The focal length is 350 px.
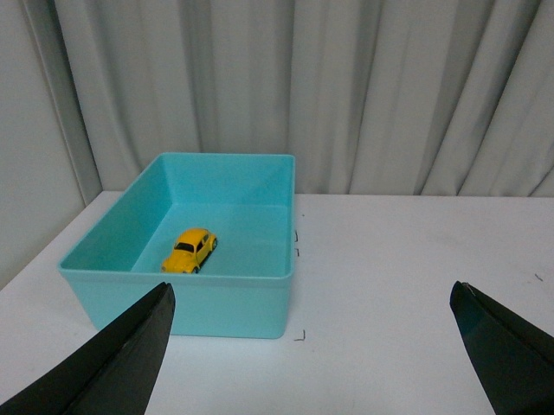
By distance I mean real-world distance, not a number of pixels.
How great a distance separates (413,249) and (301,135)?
0.261 m

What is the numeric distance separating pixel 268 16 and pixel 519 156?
0.483 meters

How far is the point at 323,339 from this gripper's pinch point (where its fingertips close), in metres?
0.314

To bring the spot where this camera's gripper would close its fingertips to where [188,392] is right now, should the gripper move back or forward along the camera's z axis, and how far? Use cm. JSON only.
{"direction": "forward", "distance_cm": 23.1}

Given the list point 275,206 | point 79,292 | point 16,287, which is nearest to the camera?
point 79,292

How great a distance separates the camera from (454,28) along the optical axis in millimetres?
500

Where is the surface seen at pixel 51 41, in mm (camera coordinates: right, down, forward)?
(-350, -266, 532)

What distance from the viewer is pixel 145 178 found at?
1.735 ft

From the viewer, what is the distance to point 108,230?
0.418 meters

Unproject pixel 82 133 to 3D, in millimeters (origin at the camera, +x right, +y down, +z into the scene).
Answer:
(-344, -140, 608)

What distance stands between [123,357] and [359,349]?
349 millimetres

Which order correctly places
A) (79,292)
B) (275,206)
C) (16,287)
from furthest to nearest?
(275,206), (16,287), (79,292)

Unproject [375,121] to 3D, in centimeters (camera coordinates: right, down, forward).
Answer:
(16.2, -15.0, 56.9)

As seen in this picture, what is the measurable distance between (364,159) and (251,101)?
219mm

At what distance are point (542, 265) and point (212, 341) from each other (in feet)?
1.600

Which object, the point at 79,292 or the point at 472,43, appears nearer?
the point at 79,292

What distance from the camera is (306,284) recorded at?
1.527 ft

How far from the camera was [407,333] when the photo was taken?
0.395 m

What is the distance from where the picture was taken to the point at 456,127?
574 millimetres

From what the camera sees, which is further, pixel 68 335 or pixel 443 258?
pixel 443 258

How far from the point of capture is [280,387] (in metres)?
0.341

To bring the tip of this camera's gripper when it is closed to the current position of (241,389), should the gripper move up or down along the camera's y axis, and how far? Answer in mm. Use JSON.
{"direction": "down", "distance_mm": 153}

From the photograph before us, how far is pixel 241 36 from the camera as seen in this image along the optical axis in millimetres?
514

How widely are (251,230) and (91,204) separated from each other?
1.086ft

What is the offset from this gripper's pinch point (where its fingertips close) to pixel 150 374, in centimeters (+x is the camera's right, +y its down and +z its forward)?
(-4.0, 1.9, -1.7)

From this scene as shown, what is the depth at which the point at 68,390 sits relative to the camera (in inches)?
2.43

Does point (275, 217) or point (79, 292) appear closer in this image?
point (79, 292)
